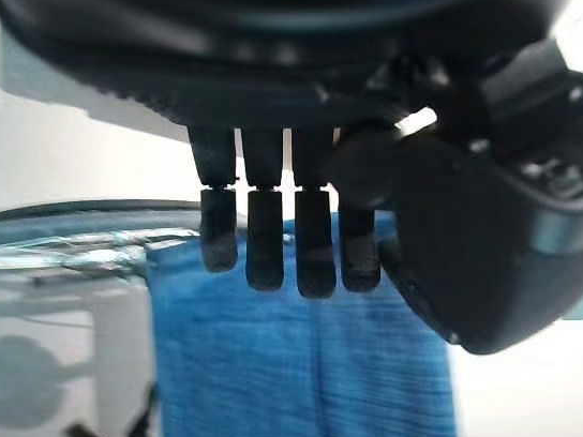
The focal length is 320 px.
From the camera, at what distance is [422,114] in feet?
0.21

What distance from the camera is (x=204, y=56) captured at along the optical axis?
5.7cm

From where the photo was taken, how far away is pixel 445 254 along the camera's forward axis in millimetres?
72

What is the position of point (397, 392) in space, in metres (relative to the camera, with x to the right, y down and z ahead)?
(0.044, 0.073, 0.132)

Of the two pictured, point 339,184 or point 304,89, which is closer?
point 304,89

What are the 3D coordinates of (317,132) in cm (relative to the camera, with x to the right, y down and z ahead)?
(0.7, -2.3, 8.9)

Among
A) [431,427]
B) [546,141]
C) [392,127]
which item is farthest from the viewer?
[431,427]

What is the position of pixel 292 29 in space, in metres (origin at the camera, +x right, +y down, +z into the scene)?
(0.000, -0.032, 0.057)

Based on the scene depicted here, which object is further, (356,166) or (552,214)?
(356,166)

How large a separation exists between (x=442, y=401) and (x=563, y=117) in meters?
0.12

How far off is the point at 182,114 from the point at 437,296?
0.238 feet

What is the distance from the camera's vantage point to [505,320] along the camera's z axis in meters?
0.06

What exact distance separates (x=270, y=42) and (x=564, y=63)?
0.140 feet

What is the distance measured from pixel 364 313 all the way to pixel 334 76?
111mm

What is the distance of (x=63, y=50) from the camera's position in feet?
0.21

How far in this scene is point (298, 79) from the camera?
0.187 ft

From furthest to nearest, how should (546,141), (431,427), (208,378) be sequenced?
(208,378) → (431,427) → (546,141)

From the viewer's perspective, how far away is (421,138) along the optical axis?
0.06m

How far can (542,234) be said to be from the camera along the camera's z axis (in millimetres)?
48

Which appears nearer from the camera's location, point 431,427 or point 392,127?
point 392,127

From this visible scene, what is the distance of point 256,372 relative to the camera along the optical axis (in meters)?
0.17

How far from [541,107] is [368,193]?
44mm
